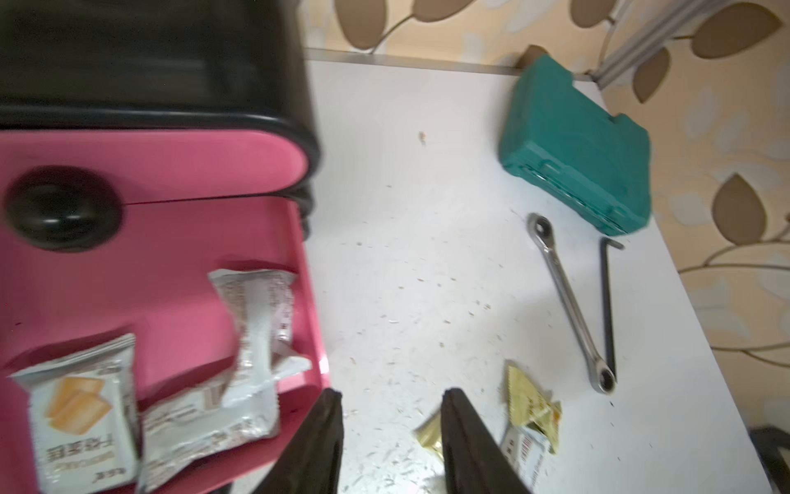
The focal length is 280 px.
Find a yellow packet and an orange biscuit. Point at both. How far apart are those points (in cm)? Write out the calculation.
Yellow packet: at (539, 414), depth ≈ 28.4 cm
Orange biscuit: at (86, 407), depth ≈ 15.5 cm
Difference across the image ≈ 33.3 cm
Depth difference = 28.4 - 15.5 = 12.9 cm
Straight-line distance = √(difference across the image² + depth difference²) = √(33.3² + 12.9²) = 35.7 cm
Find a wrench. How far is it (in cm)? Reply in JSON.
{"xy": [539, 227], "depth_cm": 39.5}
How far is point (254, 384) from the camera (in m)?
0.175
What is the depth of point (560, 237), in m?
0.404
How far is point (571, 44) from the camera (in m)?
0.483
